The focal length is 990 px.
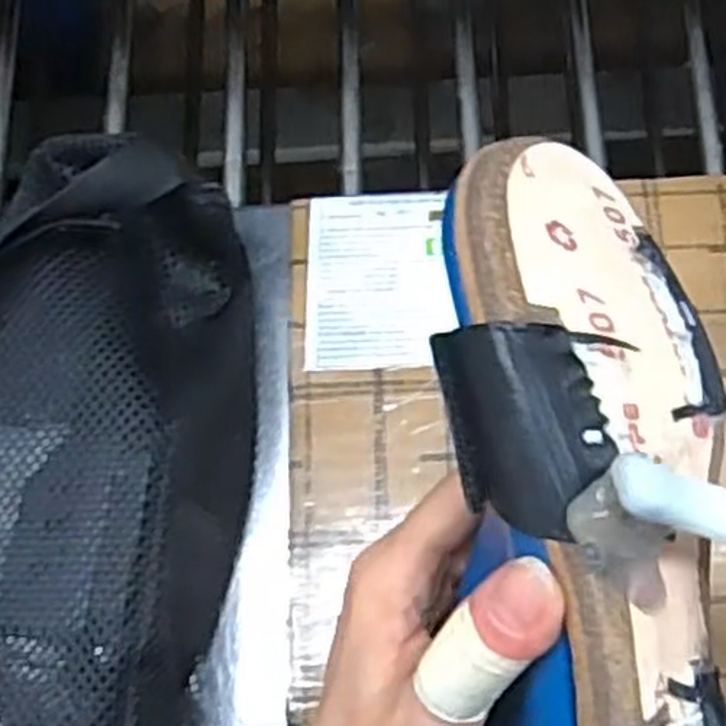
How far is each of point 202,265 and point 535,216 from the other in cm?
21.7

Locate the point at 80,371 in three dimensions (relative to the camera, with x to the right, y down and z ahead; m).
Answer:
(-0.103, 0.003, 0.382)

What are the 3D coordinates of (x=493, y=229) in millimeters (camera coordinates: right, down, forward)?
(32, -33, 241)

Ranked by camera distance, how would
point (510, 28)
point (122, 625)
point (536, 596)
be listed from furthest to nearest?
1. point (510, 28)
2. point (122, 625)
3. point (536, 596)

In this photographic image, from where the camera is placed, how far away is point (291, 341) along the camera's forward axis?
1.478 feet

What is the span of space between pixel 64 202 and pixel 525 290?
206 mm

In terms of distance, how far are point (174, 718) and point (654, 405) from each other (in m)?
0.22

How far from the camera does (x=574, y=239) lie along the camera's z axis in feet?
0.84

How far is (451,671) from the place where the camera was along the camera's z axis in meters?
0.23

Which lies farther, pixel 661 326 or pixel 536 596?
pixel 661 326

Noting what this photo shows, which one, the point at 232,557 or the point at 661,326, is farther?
the point at 232,557

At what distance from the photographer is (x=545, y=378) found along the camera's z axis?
22.2 centimetres

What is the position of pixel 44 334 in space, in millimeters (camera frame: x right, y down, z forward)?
(-117, -11, 387)

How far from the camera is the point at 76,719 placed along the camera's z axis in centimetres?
34.1

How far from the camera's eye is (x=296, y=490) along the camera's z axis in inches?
16.81

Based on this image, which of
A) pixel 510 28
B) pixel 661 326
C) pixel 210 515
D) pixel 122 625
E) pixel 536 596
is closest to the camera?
pixel 536 596

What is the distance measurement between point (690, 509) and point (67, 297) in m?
0.26

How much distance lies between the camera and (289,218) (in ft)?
1.56

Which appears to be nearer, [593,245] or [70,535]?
[593,245]

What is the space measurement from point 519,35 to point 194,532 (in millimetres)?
596

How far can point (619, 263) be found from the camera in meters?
0.26

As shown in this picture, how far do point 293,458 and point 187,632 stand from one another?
0.08 metres

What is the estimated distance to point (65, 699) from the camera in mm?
343
